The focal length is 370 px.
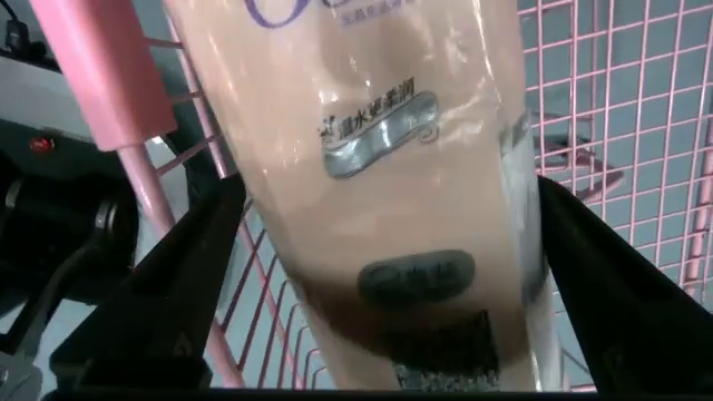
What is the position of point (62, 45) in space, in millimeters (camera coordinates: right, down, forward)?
(-86, -46, 108)

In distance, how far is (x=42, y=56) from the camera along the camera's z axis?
580 mm

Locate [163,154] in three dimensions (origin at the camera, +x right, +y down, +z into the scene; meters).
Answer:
(-0.305, -0.072, 0.581)

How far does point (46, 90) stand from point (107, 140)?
0.58 meters

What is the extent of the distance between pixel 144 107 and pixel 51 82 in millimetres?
575

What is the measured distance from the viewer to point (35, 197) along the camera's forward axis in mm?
615

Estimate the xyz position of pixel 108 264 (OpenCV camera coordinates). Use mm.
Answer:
(-494, 133, 730)

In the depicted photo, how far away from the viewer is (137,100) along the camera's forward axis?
0.394 feet

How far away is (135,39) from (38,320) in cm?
72.3

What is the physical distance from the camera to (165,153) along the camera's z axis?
1.909ft

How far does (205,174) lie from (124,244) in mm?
211

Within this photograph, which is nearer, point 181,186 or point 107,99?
point 107,99

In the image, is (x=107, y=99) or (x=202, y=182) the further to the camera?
(x=202, y=182)

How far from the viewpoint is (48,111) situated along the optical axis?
21.77 inches

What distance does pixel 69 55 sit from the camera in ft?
0.36

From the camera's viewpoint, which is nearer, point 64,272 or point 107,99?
point 107,99

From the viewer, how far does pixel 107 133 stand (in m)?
0.12

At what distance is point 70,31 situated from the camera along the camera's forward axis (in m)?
0.11

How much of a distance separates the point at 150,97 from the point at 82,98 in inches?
0.76

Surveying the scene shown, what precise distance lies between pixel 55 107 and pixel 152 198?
589 millimetres

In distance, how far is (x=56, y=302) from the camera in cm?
65.3
